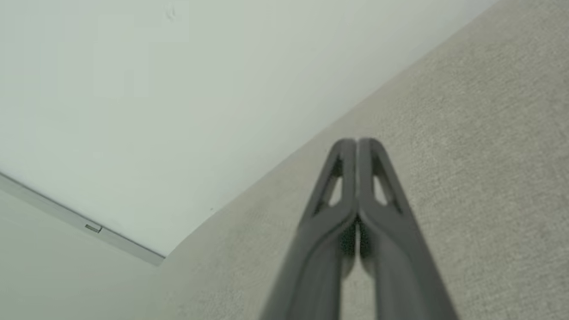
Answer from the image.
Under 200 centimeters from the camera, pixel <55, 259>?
Yep.
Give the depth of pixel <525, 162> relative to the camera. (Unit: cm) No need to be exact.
24 centimeters.
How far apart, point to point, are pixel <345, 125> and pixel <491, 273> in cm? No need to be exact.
30 centimeters.
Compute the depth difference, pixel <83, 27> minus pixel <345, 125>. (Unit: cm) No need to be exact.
26 centimeters.
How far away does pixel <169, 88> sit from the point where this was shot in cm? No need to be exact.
81 centimeters.
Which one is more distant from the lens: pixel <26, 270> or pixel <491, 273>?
Pixel <26, 270>.
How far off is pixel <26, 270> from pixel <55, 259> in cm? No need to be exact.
6 centimeters.
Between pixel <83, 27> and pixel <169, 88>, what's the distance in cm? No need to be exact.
17 centimeters.
